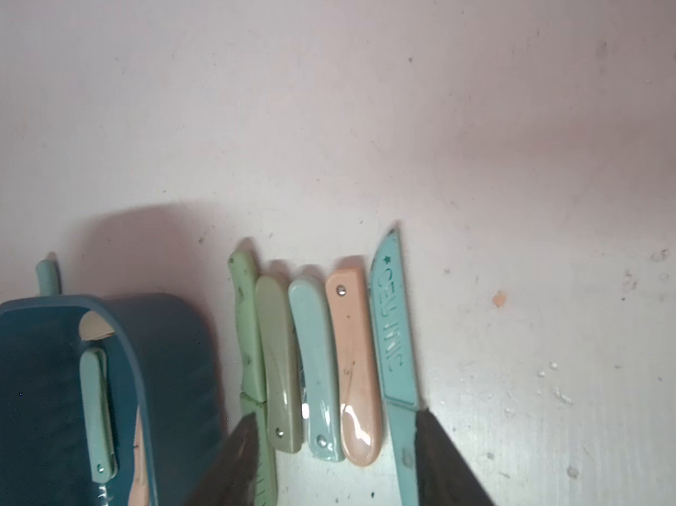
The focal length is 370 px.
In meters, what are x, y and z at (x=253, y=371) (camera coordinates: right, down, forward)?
(-0.052, 0.067, 0.234)

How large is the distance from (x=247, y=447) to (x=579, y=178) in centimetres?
16.5

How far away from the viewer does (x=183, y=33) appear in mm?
254

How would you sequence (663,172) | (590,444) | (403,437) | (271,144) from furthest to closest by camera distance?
(271,144)
(403,437)
(590,444)
(663,172)

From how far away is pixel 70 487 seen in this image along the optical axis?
12.15 inches

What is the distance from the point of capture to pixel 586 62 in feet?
0.516

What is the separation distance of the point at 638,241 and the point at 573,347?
5.1 centimetres

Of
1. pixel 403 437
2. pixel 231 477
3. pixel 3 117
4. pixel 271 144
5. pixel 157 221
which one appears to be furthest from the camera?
pixel 3 117

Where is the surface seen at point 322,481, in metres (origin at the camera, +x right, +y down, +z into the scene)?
(-0.009, 0.126, 0.231)

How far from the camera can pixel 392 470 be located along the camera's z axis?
0.695 feet

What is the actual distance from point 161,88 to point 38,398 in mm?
239

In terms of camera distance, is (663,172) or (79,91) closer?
(663,172)

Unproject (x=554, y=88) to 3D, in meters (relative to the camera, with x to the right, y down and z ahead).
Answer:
(0.100, -0.071, 0.163)

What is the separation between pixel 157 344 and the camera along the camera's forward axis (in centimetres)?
21.3

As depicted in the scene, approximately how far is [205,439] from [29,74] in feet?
1.113

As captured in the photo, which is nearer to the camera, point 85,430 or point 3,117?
point 85,430

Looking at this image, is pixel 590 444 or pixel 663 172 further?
pixel 590 444

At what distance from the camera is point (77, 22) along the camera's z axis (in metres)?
0.299

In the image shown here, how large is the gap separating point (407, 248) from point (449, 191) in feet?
0.116

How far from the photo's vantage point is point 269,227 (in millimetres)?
234

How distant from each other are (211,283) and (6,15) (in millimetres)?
332

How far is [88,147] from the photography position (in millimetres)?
303

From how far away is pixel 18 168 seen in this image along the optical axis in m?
0.346
